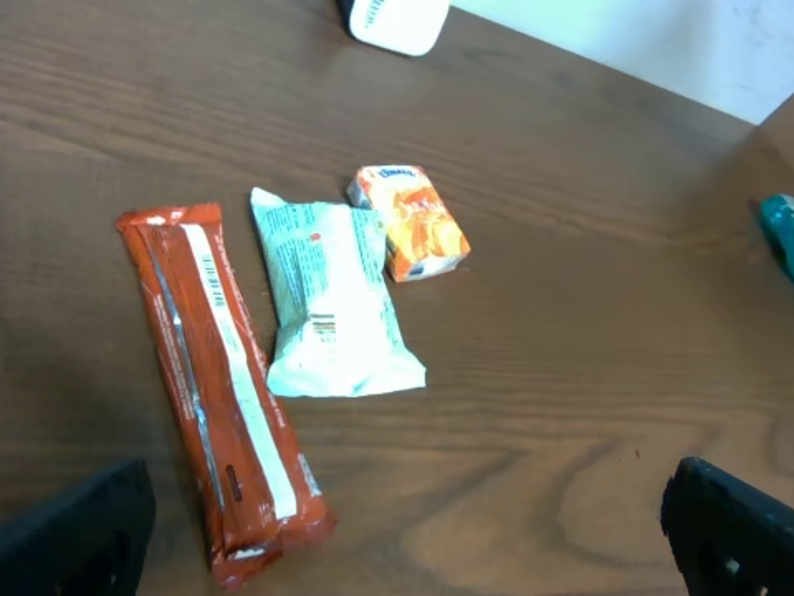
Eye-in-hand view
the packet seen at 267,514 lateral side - Left.
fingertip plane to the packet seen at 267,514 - 8.0 cm.
